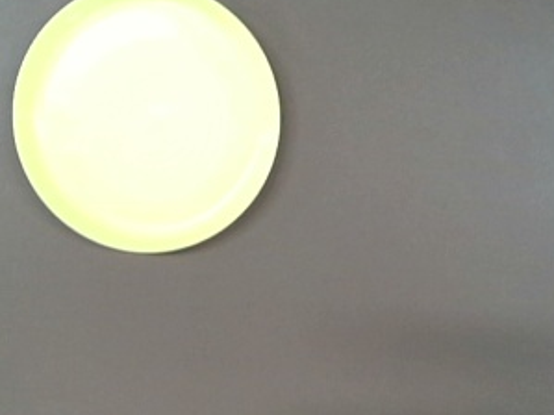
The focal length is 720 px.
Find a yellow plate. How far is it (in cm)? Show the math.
Pixel: (145, 88)
Endpoints: (13, 115), (278, 115)
Size in the image = 278 − 13 = 265 px
True size ≈ 18.6 cm
Depth = focal length × true size / size in the image = 720 × 18.6 / 265 = 50.5 cm
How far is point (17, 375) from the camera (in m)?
0.542
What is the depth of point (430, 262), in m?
0.527
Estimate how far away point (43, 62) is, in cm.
50.0
